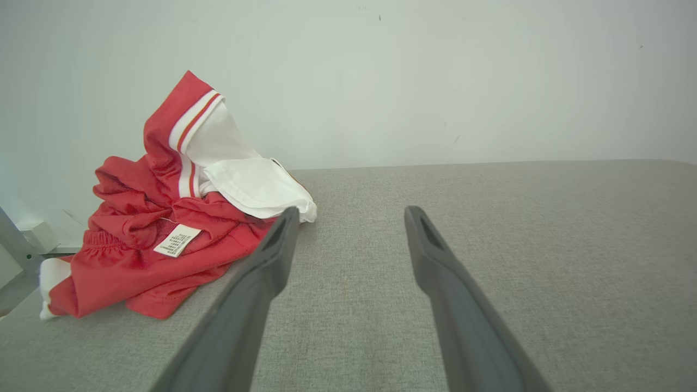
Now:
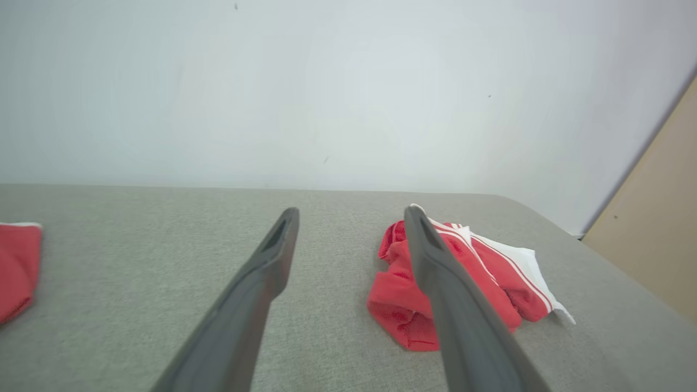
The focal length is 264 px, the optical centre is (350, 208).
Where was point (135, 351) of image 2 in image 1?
[365, 252]
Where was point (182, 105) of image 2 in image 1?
[339, 105]
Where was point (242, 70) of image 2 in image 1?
[384, 67]
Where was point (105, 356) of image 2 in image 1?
[348, 253]
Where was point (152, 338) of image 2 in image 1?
[373, 246]
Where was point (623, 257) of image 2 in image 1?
out of view
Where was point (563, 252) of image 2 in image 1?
out of view
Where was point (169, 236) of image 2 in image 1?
[358, 191]
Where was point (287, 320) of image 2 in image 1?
[466, 243]
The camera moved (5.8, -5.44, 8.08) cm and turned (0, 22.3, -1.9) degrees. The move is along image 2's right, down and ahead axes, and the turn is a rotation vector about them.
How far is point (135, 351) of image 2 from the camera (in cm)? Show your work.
Same point in image 1: (365, 252)
Lens distortion: too large to triangulate
Estimated depth ≈ 17.0 cm
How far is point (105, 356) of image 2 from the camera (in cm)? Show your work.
Same point in image 1: (348, 253)
Lens distortion: too large to triangulate
Estimated depth ≈ 16.4 cm
